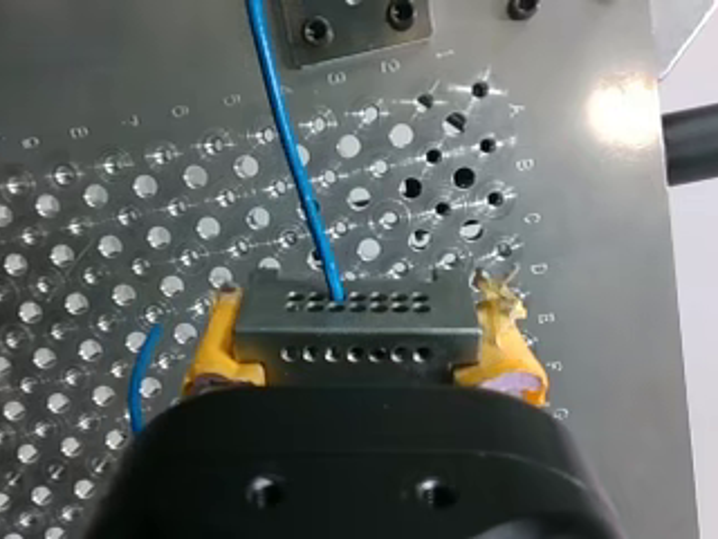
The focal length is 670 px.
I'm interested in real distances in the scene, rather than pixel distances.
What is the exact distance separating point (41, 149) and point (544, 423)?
0.23m

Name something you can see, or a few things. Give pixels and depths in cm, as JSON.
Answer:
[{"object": "connector", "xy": [353, 322], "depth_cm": 13.0}]

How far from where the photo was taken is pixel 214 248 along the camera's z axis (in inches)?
10.39

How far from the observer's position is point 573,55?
24.0 centimetres

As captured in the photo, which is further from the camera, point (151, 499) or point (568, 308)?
point (568, 308)

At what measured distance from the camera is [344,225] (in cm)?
26.1

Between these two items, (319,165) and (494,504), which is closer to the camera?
(494,504)

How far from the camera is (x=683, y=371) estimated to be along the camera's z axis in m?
0.27

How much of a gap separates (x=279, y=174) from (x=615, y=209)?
127 mm

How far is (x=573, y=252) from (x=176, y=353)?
16.3 centimetres

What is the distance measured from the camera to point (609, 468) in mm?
275

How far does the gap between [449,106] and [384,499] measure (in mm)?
193

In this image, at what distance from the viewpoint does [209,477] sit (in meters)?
0.08

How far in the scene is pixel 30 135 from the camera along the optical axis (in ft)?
0.85

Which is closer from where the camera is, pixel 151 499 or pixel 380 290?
pixel 151 499

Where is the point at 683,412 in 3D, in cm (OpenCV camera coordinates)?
(12.9, 5.7, 26.8)

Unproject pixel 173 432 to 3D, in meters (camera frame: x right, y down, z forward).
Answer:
(-0.024, 0.021, 0.087)

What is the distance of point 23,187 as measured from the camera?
26.3 cm
